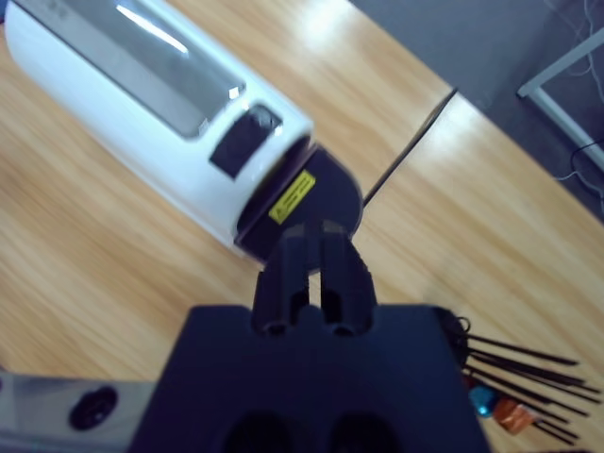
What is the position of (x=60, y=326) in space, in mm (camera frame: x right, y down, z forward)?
(-290, 100, 321)

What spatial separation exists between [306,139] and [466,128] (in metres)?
0.37

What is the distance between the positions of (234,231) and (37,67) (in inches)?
6.12

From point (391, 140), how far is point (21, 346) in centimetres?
54.4

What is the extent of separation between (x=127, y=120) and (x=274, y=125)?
0.280 ft

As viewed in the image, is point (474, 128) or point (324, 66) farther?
point (474, 128)

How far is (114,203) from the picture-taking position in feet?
1.14

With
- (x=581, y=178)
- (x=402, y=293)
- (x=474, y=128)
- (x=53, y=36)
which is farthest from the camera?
(x=581, y=178)

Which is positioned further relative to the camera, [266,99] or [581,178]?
[581,178]

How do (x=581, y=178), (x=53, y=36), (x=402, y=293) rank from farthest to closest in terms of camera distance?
(x=581, y=178) > (x=402, y=293) > (x=53, y=36)

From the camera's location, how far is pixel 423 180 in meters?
0.42

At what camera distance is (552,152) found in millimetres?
1373

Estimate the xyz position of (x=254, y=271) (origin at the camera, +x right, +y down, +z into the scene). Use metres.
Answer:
(-0.073, 0.041, 0.367)

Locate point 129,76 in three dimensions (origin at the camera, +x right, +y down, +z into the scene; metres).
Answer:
(-0.103, -0.093, 0.158)

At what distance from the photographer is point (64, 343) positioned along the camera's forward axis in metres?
0.32

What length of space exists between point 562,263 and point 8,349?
776 millimetres

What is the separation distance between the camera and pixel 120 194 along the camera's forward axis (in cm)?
35.0

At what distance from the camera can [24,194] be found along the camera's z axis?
33.1cm

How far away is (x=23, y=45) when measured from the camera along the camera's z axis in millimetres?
159

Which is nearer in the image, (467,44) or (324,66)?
(324,66)

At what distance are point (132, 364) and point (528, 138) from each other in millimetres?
1772

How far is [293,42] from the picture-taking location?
1.363 feet

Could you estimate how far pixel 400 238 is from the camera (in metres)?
0.41
